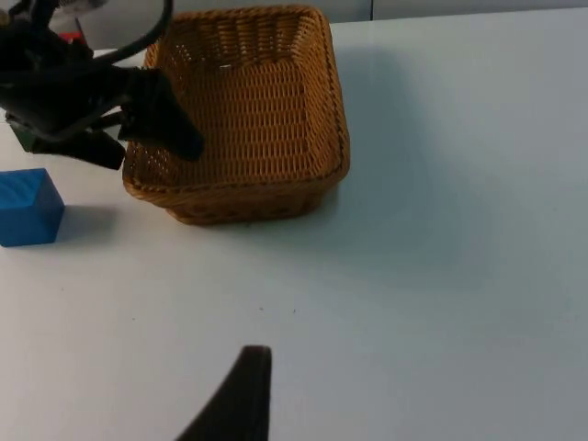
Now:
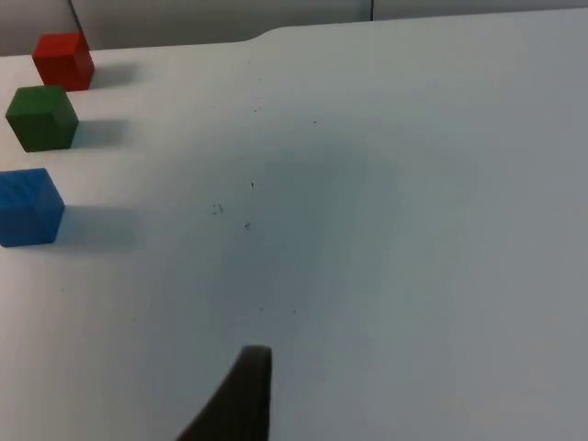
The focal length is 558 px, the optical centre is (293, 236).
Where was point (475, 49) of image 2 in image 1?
[474, 48]
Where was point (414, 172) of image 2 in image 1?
[414, 171]
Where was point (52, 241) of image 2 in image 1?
[53, 240]
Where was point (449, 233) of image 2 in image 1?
[449, 233]
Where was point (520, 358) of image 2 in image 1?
[519, 357]
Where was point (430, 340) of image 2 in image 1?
[429, 339]
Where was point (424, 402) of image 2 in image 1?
[423, 401]
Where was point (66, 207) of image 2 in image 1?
[66, 207]
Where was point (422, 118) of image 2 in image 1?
[421, 117]
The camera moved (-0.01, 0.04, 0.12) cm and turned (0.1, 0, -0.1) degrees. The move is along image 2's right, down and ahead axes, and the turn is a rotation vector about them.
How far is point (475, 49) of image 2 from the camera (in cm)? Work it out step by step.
In image 1: (474, 48)
Lens distortion: small
Without the rotation = (474, 48) rotated by (-0.1, 0, 0.1) degrees = (474, 49)
Shift in x = 474 - 475 = -1 px, too small to triangulate
Depth by eye: about 68.4 cm
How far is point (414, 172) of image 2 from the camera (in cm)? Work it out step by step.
In image 1: (414, 171)
Lens distortion: small
Without the rotation = (414, 171) rotated by (-0.1, 0, 0.1) degrees = (414, 172)
Shift in x = 414 - 414 = 0 px, too small to triangulate
Depth by eye: about 55.3 cm
